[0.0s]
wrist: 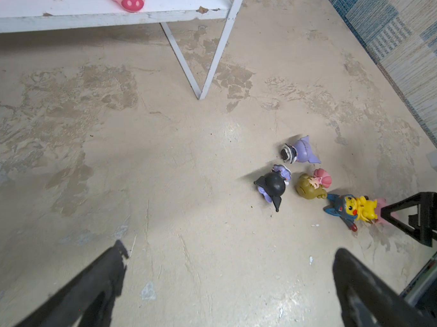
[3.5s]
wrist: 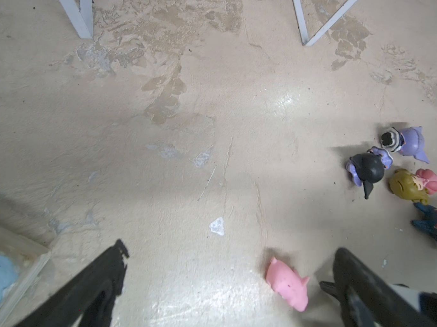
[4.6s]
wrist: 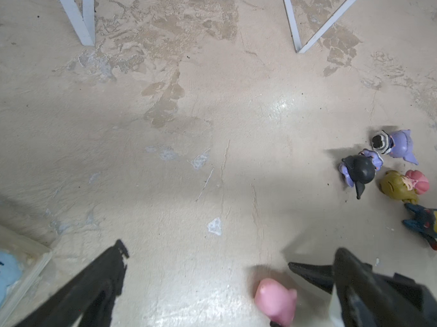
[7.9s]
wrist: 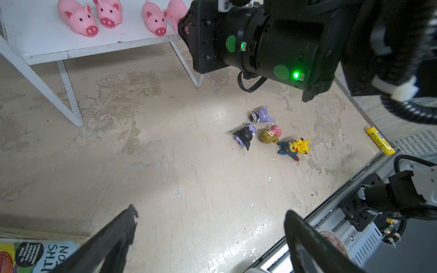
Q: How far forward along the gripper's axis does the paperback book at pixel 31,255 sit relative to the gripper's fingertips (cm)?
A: 6 centimeters
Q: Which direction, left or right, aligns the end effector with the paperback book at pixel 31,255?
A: left
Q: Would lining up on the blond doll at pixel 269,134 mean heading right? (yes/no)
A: yes
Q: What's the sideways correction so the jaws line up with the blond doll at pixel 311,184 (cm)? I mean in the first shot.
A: 13 centimeters right
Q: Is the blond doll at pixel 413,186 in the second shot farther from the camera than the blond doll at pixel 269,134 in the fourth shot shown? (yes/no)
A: no
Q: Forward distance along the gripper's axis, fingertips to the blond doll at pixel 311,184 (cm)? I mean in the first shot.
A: 21 centimeters
